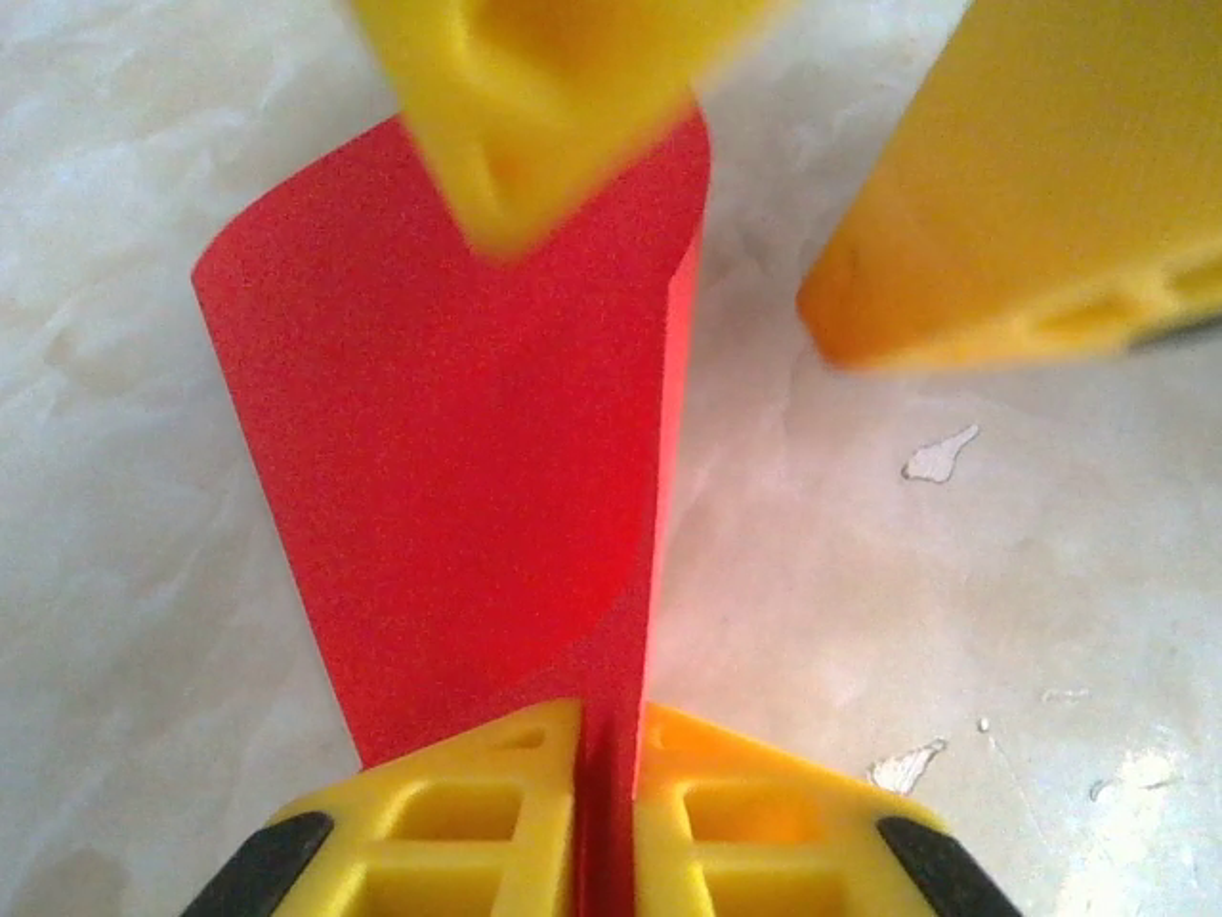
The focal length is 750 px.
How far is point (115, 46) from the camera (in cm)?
18.1
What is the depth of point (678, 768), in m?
0.072
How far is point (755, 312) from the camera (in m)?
0.145
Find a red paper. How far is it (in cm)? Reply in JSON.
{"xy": [461, 421], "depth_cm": 13.7}
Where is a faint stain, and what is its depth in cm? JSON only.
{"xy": [930, 463], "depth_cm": 13.2}
